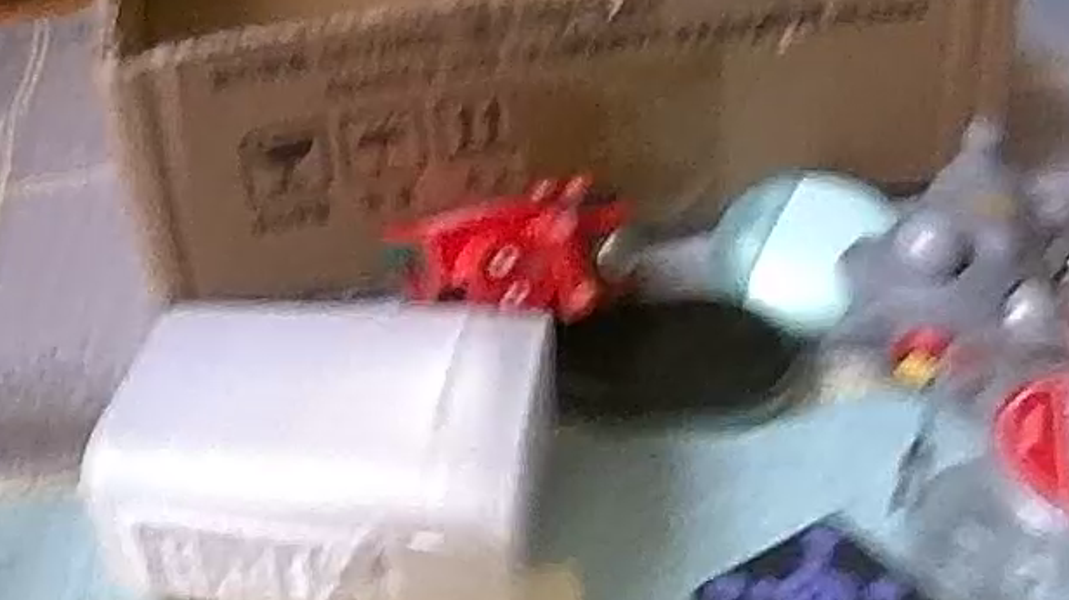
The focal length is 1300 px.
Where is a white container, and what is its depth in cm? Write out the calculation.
Pixel: (262, 434)
Edges: (83, 460), (543, 455)
Apparent size = √((543 - 83)² + (460 - 455)²) = 460 px
Real size ≈ 8.7 cm
Distance from the camera = focal length · real size / apparent size = 1300 · 8.7 / 460 = 24.6 cm
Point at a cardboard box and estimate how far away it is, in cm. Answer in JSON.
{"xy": [377, 19], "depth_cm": 28.7}
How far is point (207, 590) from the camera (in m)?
0.253
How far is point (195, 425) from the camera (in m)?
0.245
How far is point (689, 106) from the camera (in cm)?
31.7
